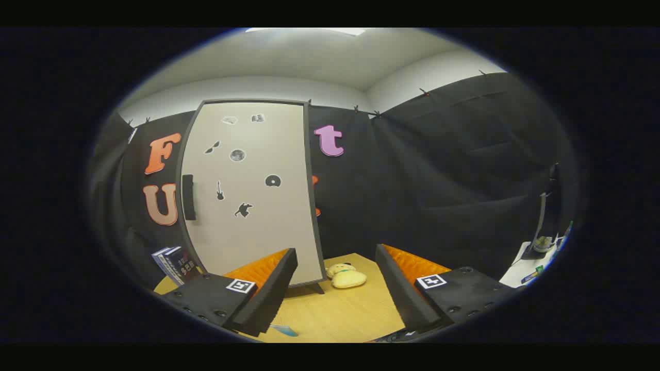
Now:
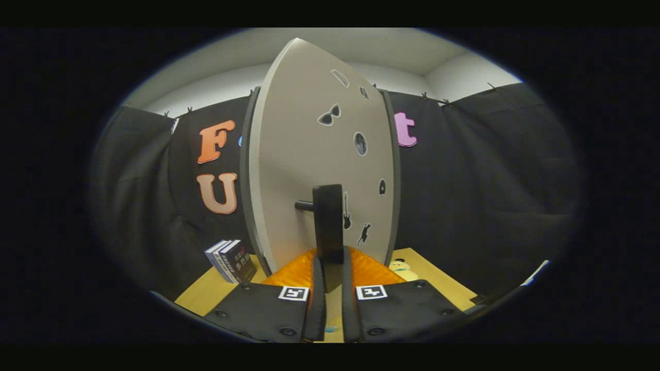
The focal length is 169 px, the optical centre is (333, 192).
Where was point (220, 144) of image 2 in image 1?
[166, 156]
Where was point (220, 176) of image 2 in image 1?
[163, 187]
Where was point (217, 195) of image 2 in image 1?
[161, 206]
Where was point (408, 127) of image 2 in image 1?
[336, 138]
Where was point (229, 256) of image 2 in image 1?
[172, 259]
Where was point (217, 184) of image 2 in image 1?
[160, 195]
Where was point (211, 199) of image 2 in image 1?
[155, 210]
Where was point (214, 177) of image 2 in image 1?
[157, 188]
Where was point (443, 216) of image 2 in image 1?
[377, 218]
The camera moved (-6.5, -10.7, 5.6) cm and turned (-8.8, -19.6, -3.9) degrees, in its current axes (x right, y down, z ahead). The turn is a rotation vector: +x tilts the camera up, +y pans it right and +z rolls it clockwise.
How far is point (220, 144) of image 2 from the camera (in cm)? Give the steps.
Same point in image 1: (166, 156)
Lens distortion: too large to triangulate
Estimated depth ≈ 84.3 cm
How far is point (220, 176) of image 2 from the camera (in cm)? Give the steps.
Same point in image 1: (163, 187)
Lens distortion: too large to triangulate
Estimated depth ≈ 85.5 cm
